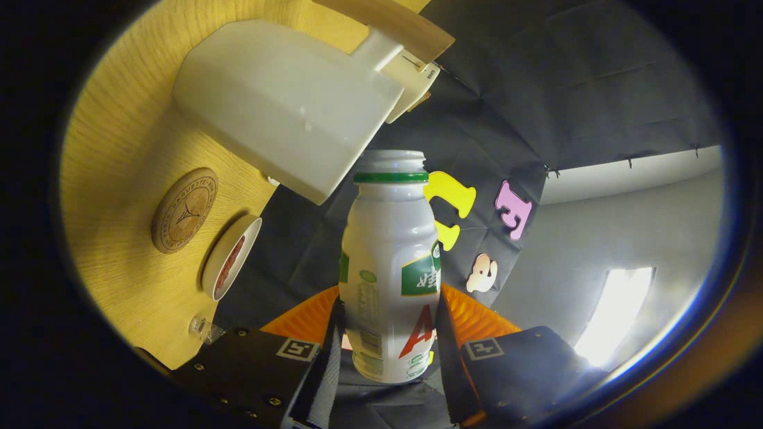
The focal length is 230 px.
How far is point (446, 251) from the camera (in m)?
1.06
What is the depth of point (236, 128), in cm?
7.8
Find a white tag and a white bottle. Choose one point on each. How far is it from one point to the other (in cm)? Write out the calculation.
White tag: at (416, 80), depth ~ 47.8 cm
White bottle: at (389, 270), depth ~ 9.8 cm
Offset in the image plane ~ 35.9 cm
Depth offset = 47.8 - 9.8 = 38.0 cm
Distance = sqrt(offset in the image plane**2 + depth offset**2) = sqrt(35.9**2 + 38.0**2) = 52.3 cm
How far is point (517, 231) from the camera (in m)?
1.37
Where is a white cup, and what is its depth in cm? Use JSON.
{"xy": [278, 103], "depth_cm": 7.7}
